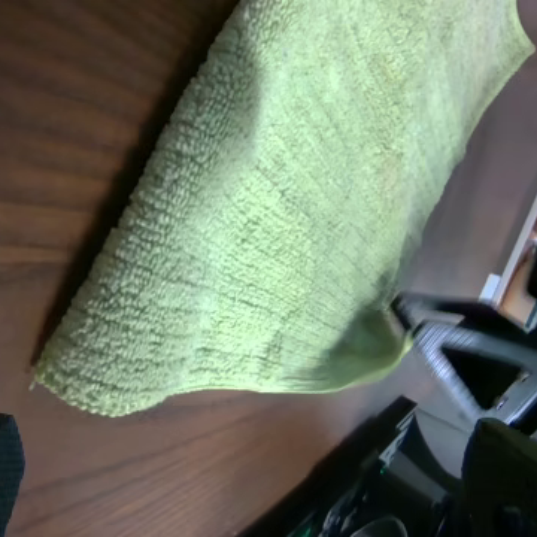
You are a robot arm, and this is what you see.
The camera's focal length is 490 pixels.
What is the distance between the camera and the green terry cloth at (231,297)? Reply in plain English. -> 7.1 inches or so.
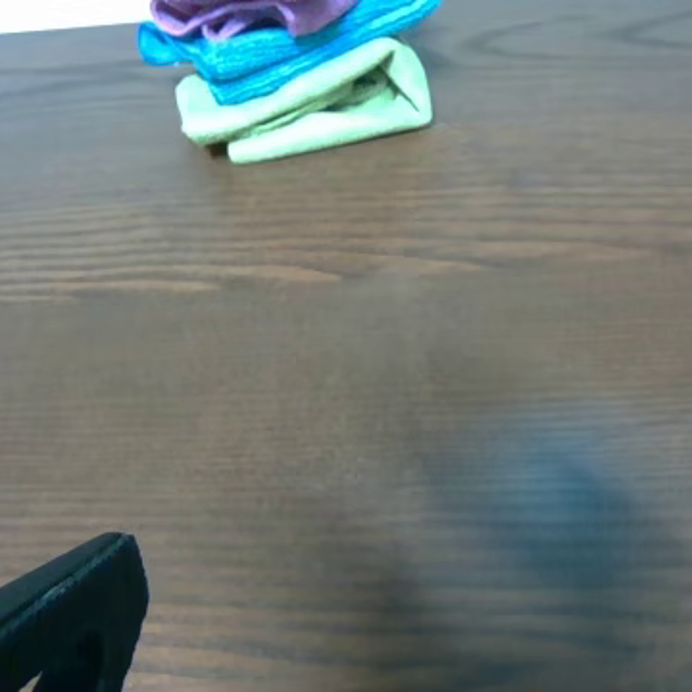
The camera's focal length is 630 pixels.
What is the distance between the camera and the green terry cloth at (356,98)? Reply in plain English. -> 15.4 inches or so.
